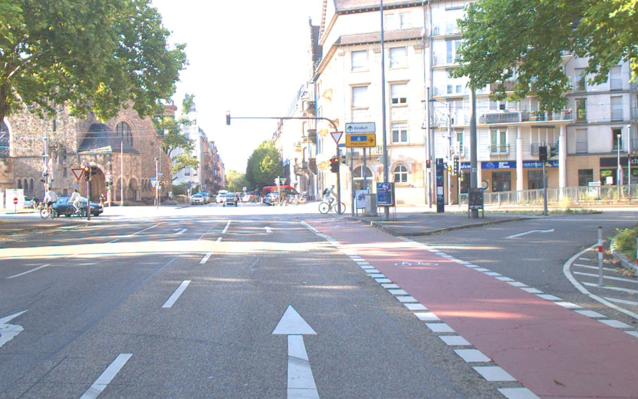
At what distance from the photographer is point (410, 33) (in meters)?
73.0

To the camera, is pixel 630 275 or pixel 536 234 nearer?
pixel 630 275

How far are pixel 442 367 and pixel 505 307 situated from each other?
3562 mm

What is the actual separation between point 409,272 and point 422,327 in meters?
5.33

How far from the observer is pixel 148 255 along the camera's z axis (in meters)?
17.7

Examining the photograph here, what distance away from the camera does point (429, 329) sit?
8332 mm

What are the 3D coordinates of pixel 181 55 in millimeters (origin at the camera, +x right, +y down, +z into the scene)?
(-8101, -8039, 43765)

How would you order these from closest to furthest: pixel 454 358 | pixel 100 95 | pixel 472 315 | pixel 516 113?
pixel 454 358 < pixel 472 315 < pixel 100 95 < pixel 516 113

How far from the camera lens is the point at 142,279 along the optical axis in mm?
12719

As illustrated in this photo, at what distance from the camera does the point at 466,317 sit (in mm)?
9125

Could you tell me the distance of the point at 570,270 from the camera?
13.9 m

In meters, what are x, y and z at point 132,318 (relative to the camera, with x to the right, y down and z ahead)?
(-2.20, 1.33, 8.79)

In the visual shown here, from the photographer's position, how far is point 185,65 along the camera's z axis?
43.6m

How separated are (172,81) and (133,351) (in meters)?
38.0

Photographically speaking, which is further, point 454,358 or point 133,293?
point 133,293

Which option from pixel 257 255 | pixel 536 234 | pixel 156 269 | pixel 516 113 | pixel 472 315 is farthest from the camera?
pixel 516 113

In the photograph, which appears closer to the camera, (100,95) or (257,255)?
(257,255)

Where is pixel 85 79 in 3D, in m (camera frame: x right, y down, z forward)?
(-12.37, -6.08, 39.38)

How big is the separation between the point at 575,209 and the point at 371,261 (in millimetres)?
26009

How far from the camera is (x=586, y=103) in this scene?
237ft

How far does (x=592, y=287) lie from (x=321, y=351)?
21.0ft

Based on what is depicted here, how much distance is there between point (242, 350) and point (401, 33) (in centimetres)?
6880

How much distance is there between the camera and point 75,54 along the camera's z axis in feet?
111
